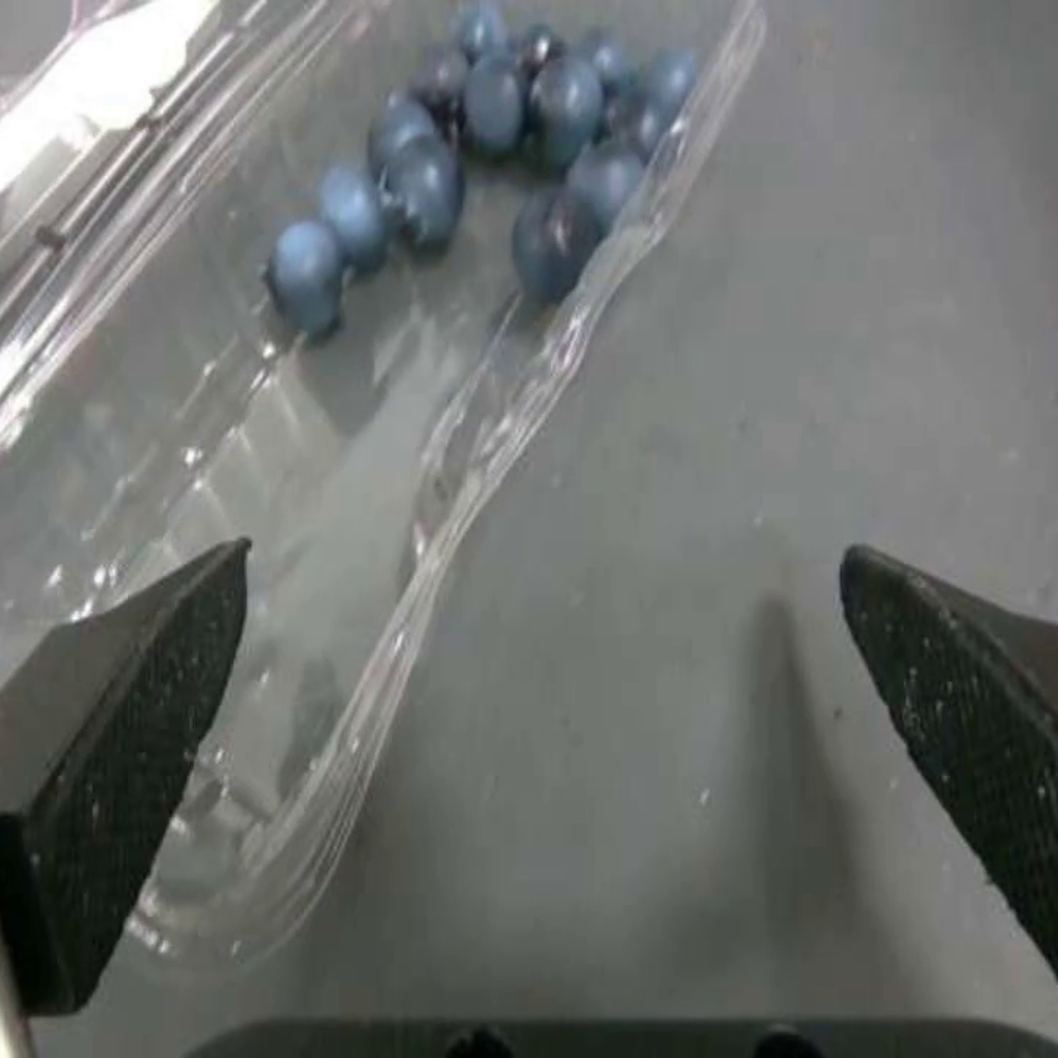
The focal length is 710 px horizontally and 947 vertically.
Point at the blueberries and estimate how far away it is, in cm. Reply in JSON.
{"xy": [482, 132], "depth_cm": 19.0}
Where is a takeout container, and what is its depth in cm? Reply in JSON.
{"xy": [262, 443], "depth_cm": 16.8}
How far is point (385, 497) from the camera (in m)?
0.158
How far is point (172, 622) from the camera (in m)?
0.095
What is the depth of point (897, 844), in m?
0.118
